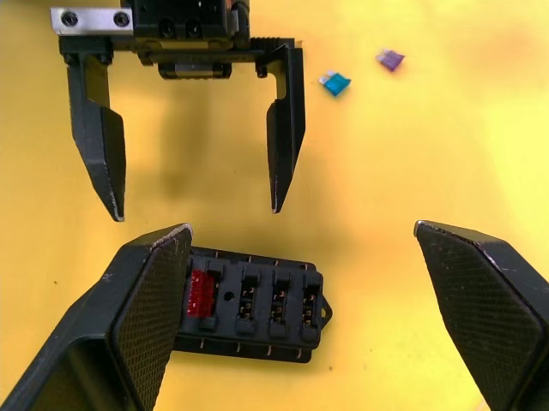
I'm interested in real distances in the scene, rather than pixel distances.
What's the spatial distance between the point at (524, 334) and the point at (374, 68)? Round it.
The distance of the point at (524, 334) from the point at (374, 68) is about 9 inches.
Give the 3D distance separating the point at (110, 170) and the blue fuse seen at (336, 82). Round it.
In the real scene, the point at (110, 170) and the blue fuse seen at (336, 82) are separated by 6 inches, point to point.
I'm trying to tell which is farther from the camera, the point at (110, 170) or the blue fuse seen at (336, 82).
Between the point at (110, 170) and the blue fuse seen at (336, 82), the greater distance from the camera belongs to the blue fuse seen at (336, 82).
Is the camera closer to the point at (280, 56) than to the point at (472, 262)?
no
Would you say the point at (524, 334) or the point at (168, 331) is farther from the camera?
Of the point at (524, 334) and the point at (168, 331), the more distant from the viewpoint is the point at (168, 331).
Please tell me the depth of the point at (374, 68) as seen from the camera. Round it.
The camera is separated from the point at (374, 68) by 10 inches.
